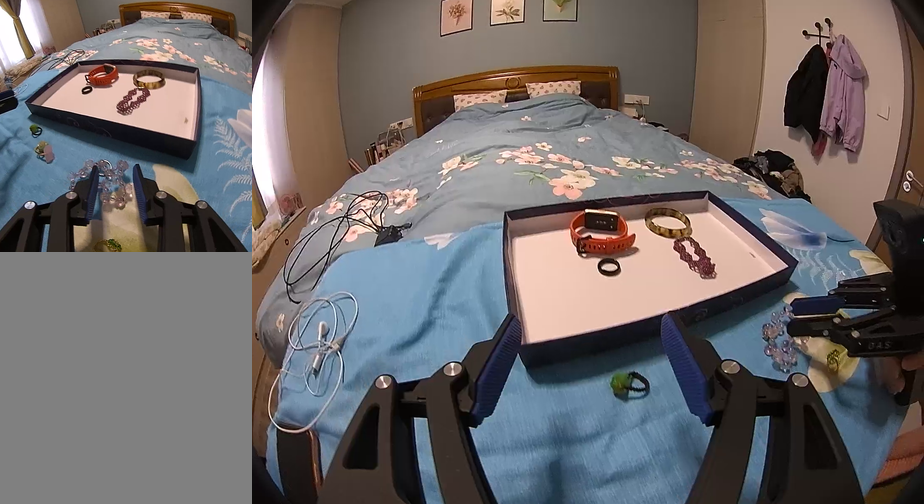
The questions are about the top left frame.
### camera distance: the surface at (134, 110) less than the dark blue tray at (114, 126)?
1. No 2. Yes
1

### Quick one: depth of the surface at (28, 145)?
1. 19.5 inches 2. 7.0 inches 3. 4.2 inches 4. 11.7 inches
2

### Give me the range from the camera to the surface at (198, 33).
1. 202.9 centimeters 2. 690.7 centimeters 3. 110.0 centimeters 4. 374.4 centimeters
3

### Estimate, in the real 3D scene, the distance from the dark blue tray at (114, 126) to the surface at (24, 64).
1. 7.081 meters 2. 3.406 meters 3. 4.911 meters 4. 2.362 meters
4

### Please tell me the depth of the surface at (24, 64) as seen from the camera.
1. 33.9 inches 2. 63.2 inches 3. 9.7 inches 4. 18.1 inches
2

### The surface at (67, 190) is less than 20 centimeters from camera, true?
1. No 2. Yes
2

